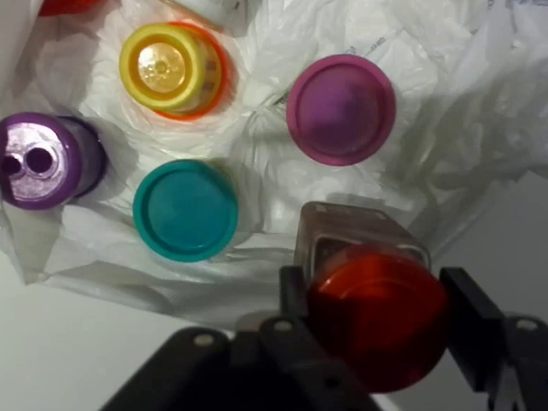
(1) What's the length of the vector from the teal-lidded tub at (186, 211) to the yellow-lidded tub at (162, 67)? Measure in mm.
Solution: About 68 mm.
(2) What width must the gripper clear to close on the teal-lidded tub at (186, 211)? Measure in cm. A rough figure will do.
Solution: About 5 cm.
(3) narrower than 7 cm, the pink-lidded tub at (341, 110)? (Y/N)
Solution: Y.
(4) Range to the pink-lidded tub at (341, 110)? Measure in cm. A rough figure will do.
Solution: About 25 cm.
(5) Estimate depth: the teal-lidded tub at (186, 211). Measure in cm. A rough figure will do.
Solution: About 25 cm.
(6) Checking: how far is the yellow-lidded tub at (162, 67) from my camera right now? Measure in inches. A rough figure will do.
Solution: About 9 in.
